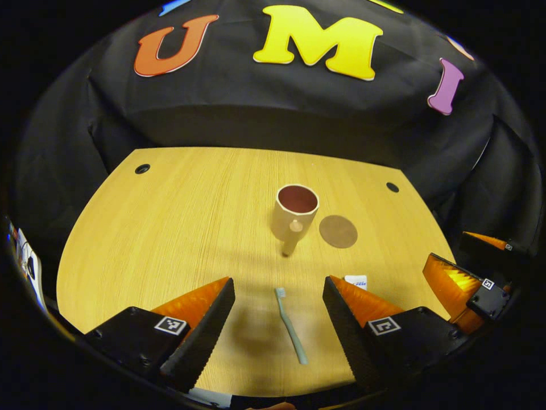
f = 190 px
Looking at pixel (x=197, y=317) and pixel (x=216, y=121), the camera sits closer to pixel (x=197, y=317).
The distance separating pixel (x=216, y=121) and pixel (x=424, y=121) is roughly 68.8 cm.
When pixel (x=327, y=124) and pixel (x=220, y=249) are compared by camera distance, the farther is pixel (x=327, y=124).
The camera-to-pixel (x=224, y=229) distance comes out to 35.4 cm.
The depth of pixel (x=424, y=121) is 39.1 cm.
